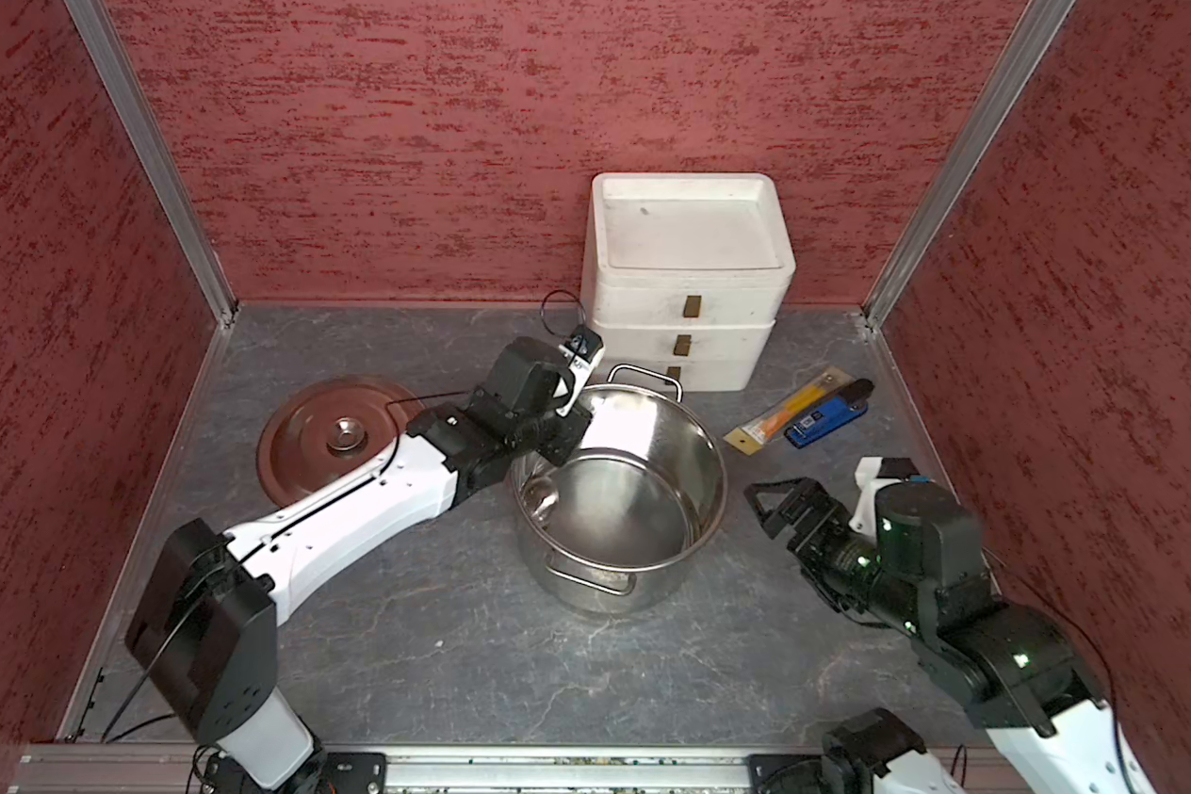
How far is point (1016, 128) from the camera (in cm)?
93.2
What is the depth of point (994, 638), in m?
0.478
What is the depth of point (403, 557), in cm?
93.1
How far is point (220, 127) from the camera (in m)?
0.999
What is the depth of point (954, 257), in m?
1.059
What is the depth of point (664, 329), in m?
0.982
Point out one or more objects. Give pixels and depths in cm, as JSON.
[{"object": "blue stapler", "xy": [851, 400], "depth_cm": 108.5}]
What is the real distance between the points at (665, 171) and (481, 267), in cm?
35.6
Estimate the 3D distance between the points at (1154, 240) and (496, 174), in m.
0.804
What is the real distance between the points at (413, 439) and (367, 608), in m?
0.412
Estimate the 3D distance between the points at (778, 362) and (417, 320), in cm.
62.7
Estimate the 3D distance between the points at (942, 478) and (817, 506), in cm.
59.6
